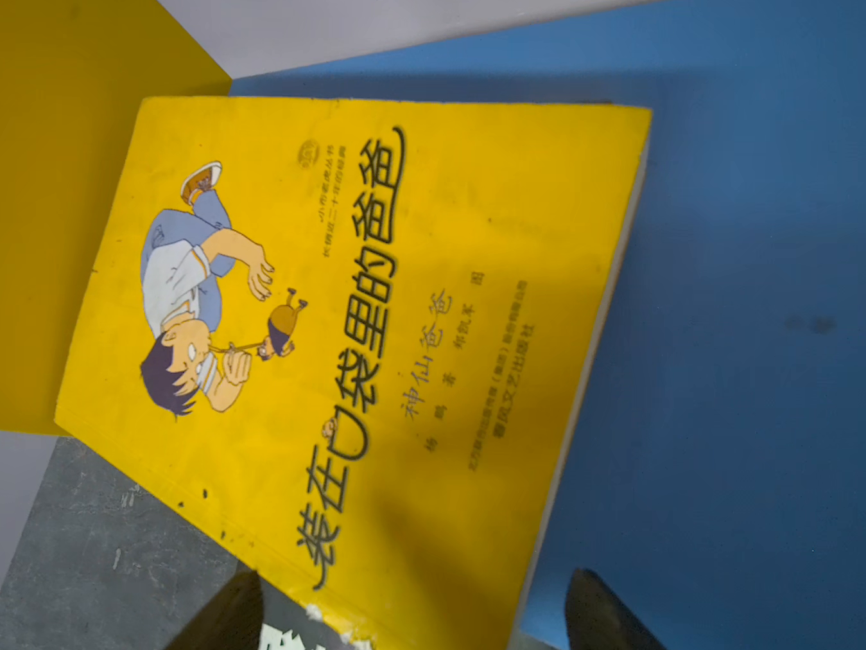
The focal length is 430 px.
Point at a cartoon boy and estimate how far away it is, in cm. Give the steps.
Pixel: (194, 247)
Edge pixels: (207, 165), (207, 398)
Size in the image = 398 - 165 = 233 px
True size ≈ 8.5 cm
Distance from the camera = focal length * true size / size in the image = 430 * 8.5 / 233 = 15.7 cm
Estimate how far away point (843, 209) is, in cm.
11.2
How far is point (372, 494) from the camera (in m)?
0.117
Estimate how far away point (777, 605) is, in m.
0.103
